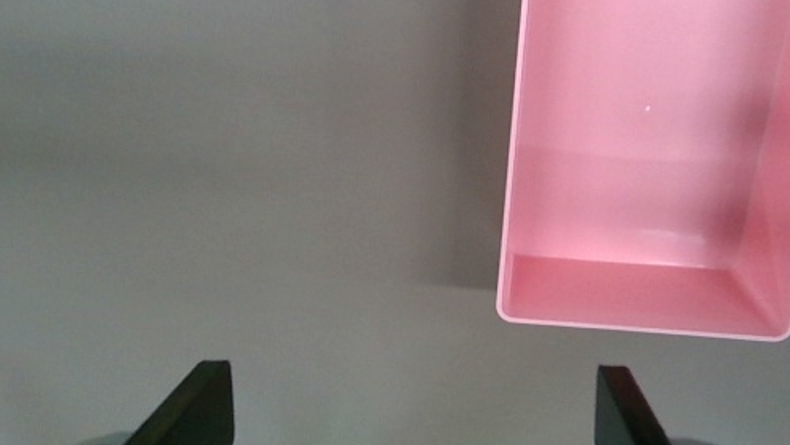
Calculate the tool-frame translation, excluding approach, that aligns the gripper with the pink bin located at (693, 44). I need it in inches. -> Move 8.3 in right and 4.3 in up.
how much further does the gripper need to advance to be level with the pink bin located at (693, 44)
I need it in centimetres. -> 37.3 cm forward.
